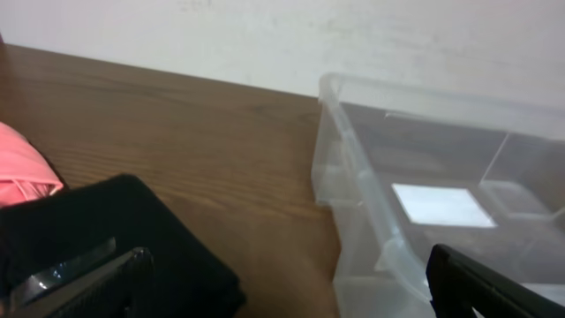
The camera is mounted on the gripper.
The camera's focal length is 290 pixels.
To grasp the dark cloth located at <54, 228>, the jaws have to slide left.
Looking down the gripper's axis, the fingertips are behind the coral-pink cloth located at <30, 182> by 16.0 cm.
The fingertips would come level with the dark cloth located at <54, 228> after a forward move of 9.8 cm.
The lateral move that lines the hand up with the coral-pink cloth located at <30, 182> is 24.1 cm left.
